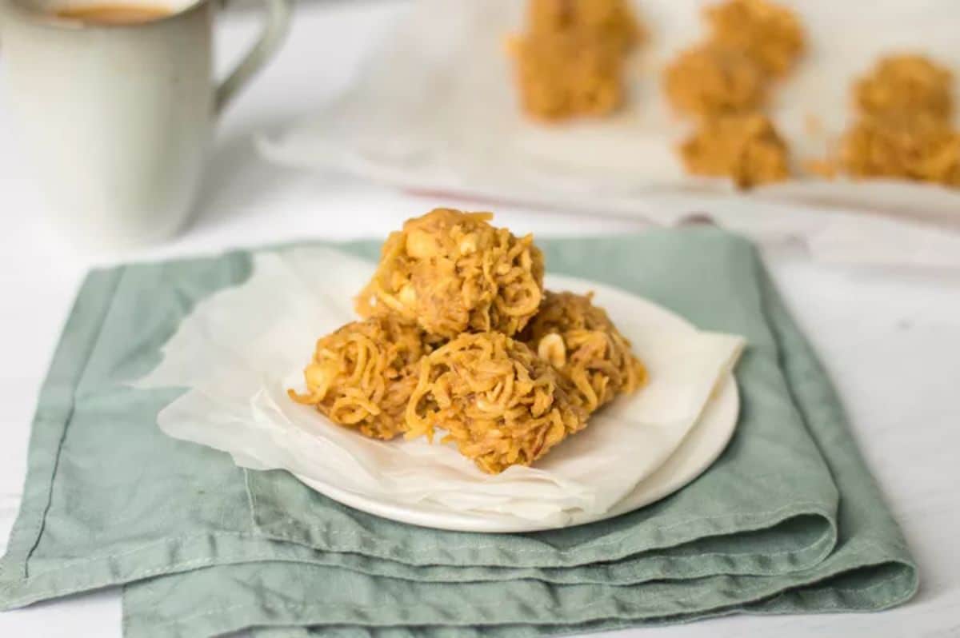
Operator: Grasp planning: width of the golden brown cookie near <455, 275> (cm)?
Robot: 5.8
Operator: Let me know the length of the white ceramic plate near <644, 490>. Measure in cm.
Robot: 14.8
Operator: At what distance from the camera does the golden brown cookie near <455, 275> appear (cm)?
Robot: 62.6
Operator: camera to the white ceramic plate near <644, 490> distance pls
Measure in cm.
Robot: 61.8
